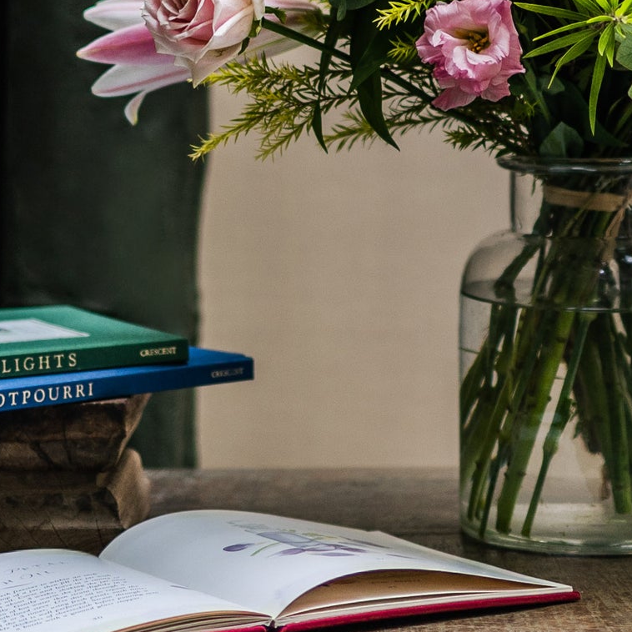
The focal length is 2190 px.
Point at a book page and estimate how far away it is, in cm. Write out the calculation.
Position in the image: (277, 555)
Edges: (110, 546), (557, 587)
Size in pixels = sqrt((557 - 110)^2 + (587 - 546)^2) = 449 px
Real size: about 23.0 cm
Distance from the camera = focal length * real size / size in pixels = 2190 * 23.0 / 449 = 112.2 cm
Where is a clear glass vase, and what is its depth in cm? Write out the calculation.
Position in the image: (604, 365)
Edges: (601, 161), (609, 555)
Size in pixels = sqrt((609 - 601)^2 + (555 - 161)^2) = 394 px
Real size: about 21.5 cm
Distance from the camera = focal length * real size / size in pixels = 2190 * 21.5 / 394 = 119.5 cm
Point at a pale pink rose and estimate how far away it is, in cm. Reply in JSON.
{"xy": [202, 8], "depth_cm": 107.0}
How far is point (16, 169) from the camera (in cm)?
157.7
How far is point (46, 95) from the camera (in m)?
1.57
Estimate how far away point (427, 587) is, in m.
1.09
